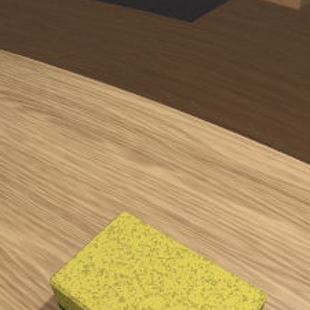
the sponge at pixel (159, 304) depth estimate: 229 mm
depth offset the spot at (107, 204) relative to the spot at (105, 301): 100 mm
viewer distance to the spot at (90, 122): 412 mm
closer: the spot at (239, 186) or the spot at (196, 88): The spot at (239, 186)
d_depth(the spot at (155, 157), the spot at (11, 234)): 64 mm
